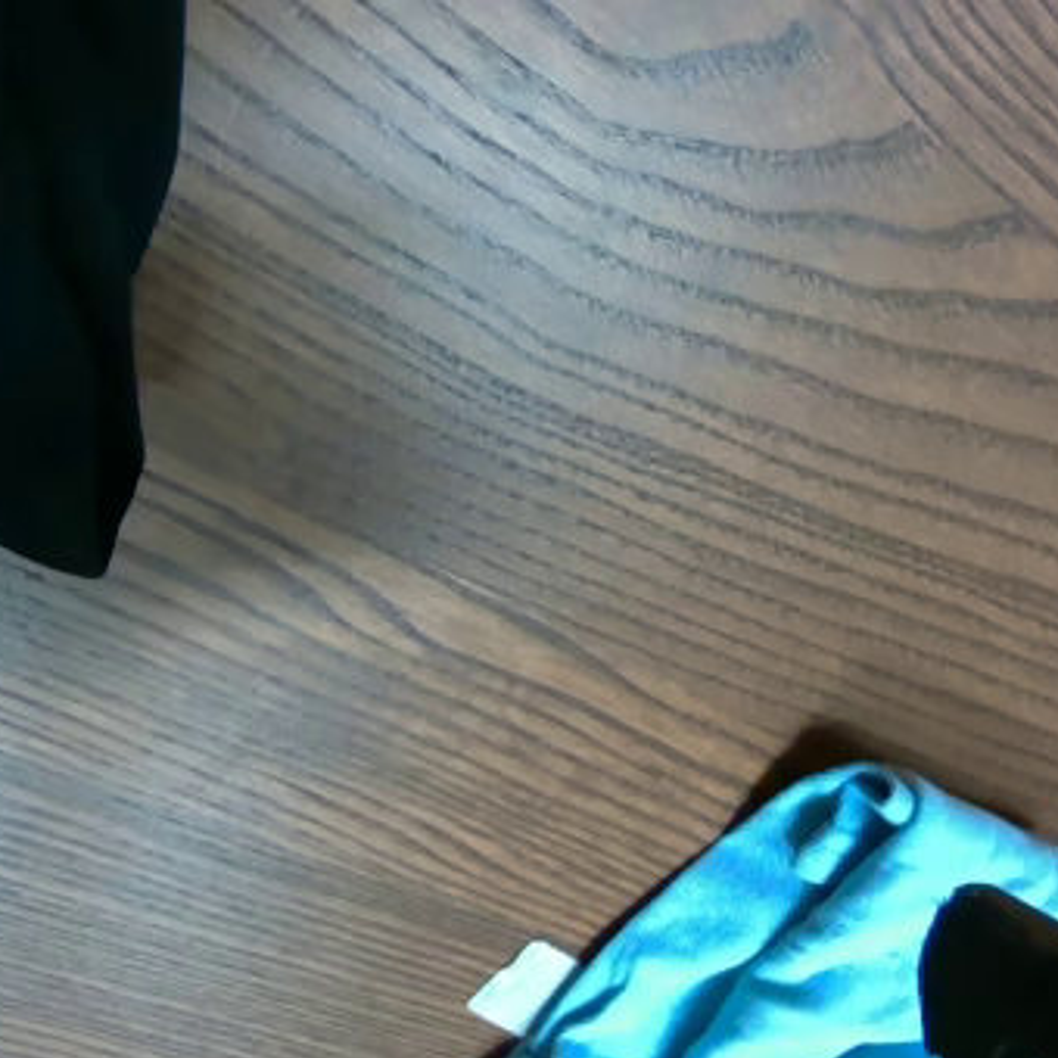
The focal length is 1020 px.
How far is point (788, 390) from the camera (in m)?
0.206
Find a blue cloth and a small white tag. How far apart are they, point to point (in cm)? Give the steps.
Blue cloth: at (739, 1012), depth ~ 25.2 cm
Small white tag: at (508, 1000), depth ~ 25.6 cm
Offset across the image ~ 5.7 cm
Depth offset = 25.6 - 25.2 = 0.4 cm
Distance = sqrt(offset across the image**2 + depth offset**2) = sqrt(5.7**2 + 0.4**2) = 5.7 cm
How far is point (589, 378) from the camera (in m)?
0.195
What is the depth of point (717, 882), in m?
0.248
